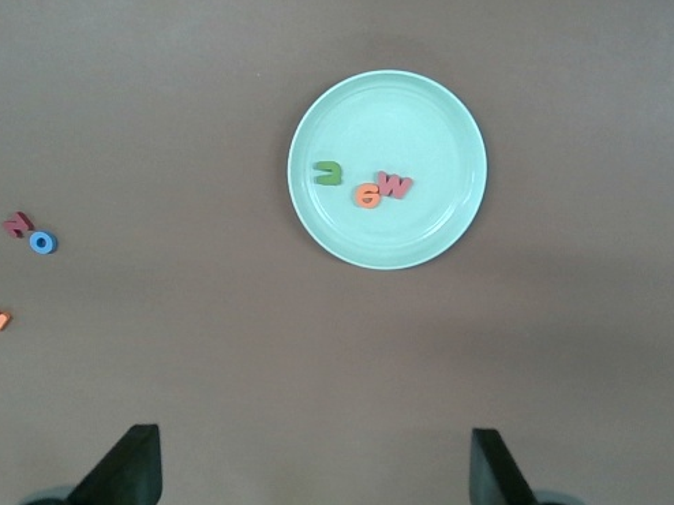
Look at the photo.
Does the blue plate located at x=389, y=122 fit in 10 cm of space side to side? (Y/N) N
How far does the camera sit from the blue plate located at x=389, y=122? It's roughly 21.1 in from the lens.
